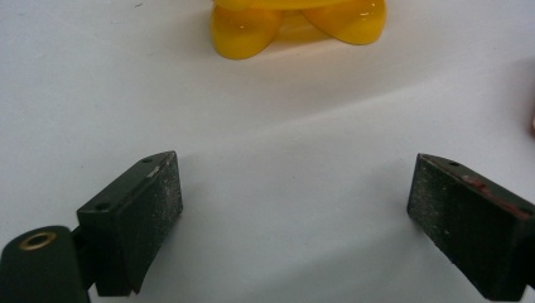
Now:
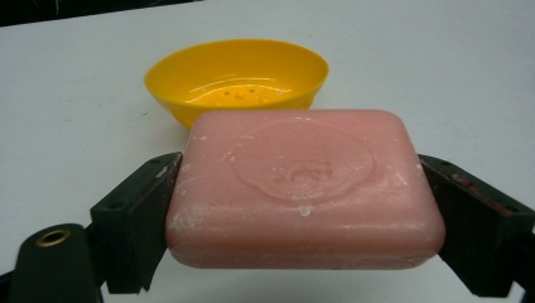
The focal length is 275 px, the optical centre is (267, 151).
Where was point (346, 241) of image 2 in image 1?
moved
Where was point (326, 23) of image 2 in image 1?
out of view
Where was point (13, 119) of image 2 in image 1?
out of view
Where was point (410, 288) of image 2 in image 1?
out of view
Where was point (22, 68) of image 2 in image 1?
out of view
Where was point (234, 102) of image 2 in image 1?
out of view
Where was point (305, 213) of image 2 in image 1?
moved
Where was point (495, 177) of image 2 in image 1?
out of view
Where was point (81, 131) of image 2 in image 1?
[39, 31]
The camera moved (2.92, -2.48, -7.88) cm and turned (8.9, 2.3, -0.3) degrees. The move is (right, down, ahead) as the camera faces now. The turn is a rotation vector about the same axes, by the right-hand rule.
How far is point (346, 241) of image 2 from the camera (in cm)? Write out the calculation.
Match in image 1: it moved, so can't triangulate
Estimated depth: about 6.9 cm
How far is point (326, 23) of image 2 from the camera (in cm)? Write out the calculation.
Match in image 1: out of view, so can't triangulate
Estimated depth: about 34.5 cm
